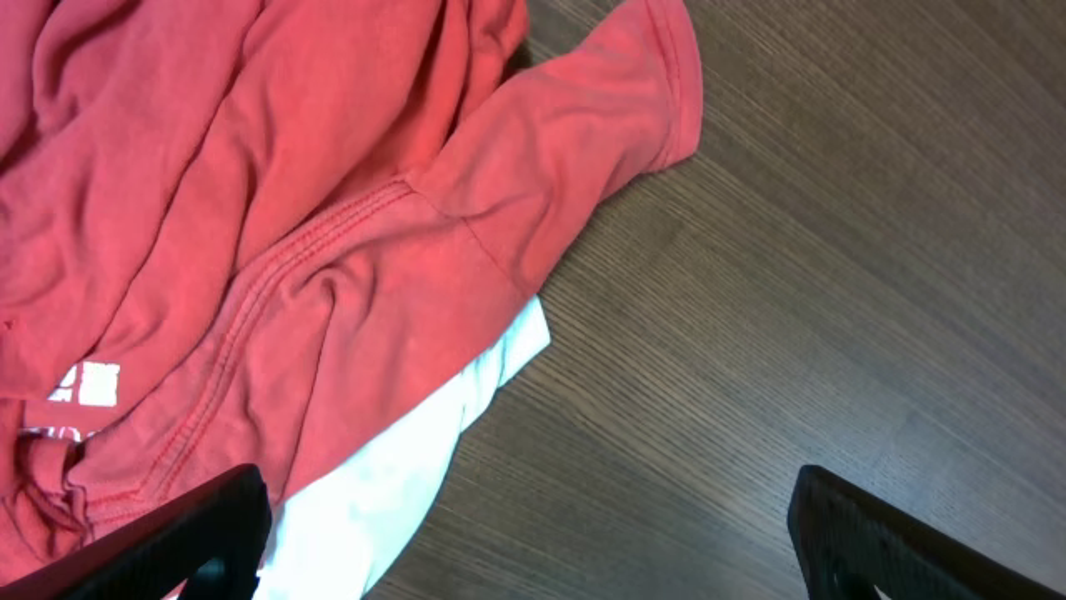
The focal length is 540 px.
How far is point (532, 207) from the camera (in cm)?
20.2
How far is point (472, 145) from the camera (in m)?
0.192
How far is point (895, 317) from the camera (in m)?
0.273
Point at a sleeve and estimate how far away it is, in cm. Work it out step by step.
Location: (587, 124)
Endpoints: (528, 72), (624, 183)
Size in the image = √((624 - 528)² + (183 - 72)²) = 147 px
True size ≈ 5.6 cm
Depth = focal length · true size / size in the image = 540 · 5.6 / 147 = 20.6 cm
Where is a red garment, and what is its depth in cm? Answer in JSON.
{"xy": [217, 122], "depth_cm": 17.1}
